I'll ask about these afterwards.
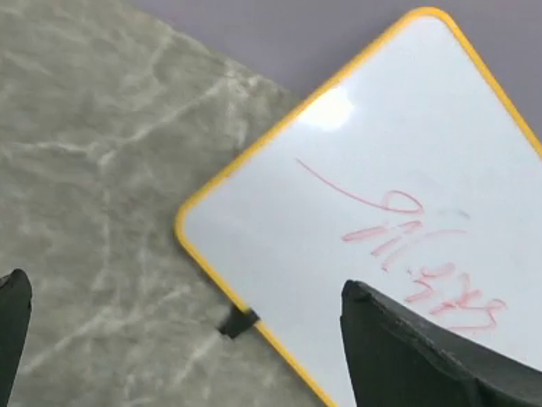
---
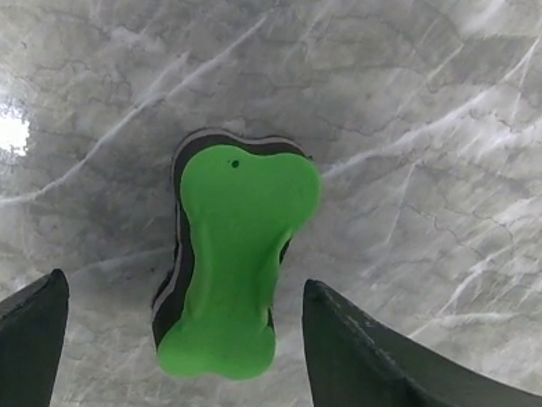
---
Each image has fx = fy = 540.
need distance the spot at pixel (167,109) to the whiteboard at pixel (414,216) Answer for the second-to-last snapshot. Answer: 9.4 inches.
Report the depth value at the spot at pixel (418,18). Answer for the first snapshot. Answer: 17.3 inches.
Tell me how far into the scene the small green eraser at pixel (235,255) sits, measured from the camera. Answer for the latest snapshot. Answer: 5.7 inches.
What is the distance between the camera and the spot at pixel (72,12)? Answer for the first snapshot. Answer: 18.3 inches.
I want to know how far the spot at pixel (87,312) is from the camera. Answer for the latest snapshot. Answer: 6.6 inches.
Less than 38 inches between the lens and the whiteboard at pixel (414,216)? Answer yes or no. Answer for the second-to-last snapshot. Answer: Yes.
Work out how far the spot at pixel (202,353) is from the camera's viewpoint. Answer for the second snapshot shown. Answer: 6.2 inches.
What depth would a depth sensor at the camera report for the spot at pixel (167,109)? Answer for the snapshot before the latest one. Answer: 19.7 inches.
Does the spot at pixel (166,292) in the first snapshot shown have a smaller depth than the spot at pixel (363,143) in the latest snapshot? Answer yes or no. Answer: No.
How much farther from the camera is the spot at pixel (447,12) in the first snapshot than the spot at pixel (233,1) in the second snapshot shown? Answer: 12.8 inches.
